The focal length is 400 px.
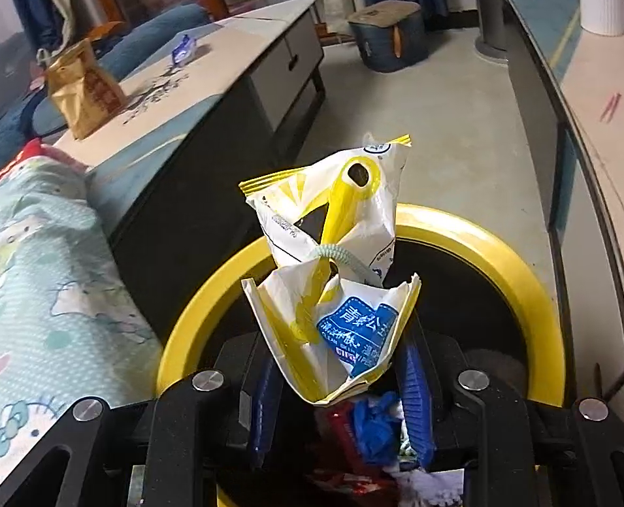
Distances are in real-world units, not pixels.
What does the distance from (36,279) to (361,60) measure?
5.472ft

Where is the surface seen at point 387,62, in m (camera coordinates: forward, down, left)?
(1.509, -0.784, -0.309)

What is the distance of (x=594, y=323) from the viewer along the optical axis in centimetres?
39.2

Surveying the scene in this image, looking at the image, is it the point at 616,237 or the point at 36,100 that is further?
the point at 36,100

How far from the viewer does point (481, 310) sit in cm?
28.3

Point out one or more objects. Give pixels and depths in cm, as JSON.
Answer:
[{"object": "brown bag", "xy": [82, 94], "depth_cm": 90.9}, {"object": "blue wrapper", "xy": [184, 48], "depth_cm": 109.1}, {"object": "coffee table", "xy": [216, 68], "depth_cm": 98.0}]

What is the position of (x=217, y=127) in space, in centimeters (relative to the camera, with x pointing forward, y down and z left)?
(85.4, -27.9, 21.5)

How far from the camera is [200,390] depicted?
0.256 ft

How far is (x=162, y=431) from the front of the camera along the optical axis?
0.066 metres

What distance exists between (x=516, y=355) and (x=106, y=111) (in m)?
1.145

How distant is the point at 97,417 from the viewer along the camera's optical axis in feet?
0.219

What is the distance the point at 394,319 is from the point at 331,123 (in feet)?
4.571

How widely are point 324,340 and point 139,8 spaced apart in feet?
9.781

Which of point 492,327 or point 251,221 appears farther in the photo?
point 251,221

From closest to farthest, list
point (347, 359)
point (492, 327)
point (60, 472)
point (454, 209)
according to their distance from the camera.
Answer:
point (60, 472) → point (347, 359) → point (492, 327) → point (454, 209)

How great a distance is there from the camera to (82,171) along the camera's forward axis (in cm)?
74.3

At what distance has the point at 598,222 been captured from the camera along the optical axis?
0.365m

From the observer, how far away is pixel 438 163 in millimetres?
1095
